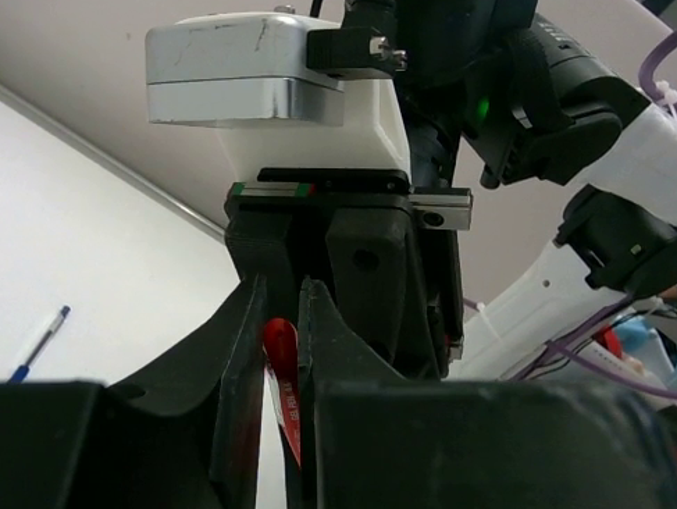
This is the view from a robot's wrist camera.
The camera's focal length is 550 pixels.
For the surface at (224, 120) versus the surface at (421, 358), the deeper object is the surface at (421, 358).
The camera is separated from the surface at (604, 91) by 250 millimetres.
The distance from the camera to the surface at (592, 213) exceeds that to the surface at (352, 43) by 354 millimetres.
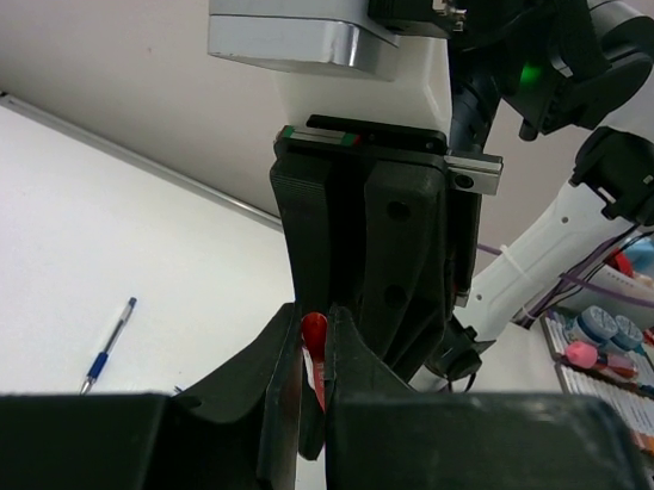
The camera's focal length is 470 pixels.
For the surface at (532, 130) versus the surface at (507, 254), the deeper object is the surface at (507, 254).
The camera is separated from the surface at (550, 390) by 779 millimetres.
The distance from the camera to the surface at (176, 218) exceeds that to the surface at (476, 74) by 492 millimetres.
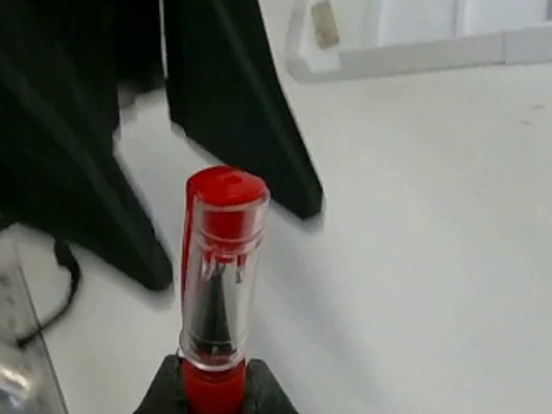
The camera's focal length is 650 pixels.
For the surface at (383, 126) versus the surface at (476, 247), the deeper object is the surface at (383, 126).
The camera is separated from the surface at (19, 297) by 635 millimetres.
The distance from the camera to the surface at (19, 280) exceeds that to the surface at (486, 202) by 109 millimetres.
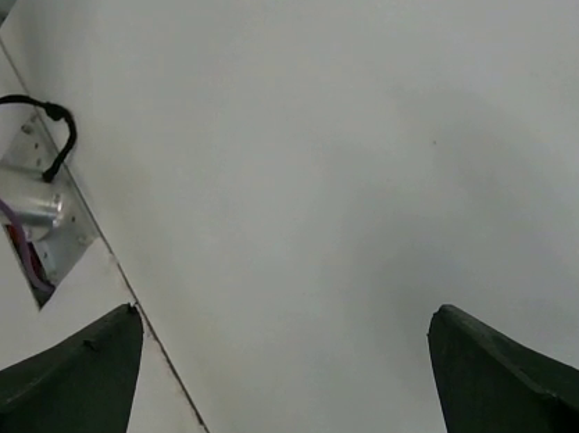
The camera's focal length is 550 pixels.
For the surface at (420, 258) versus the surface at (13, 354), the deeper object is the surface at (13, 354).
The camera is separated from the surface at (70, 63) by 648 millimetres.
The distance from the camera to the surface at (108, 102) exceeds that to the surface at (433, 293) by 216 millimetres.
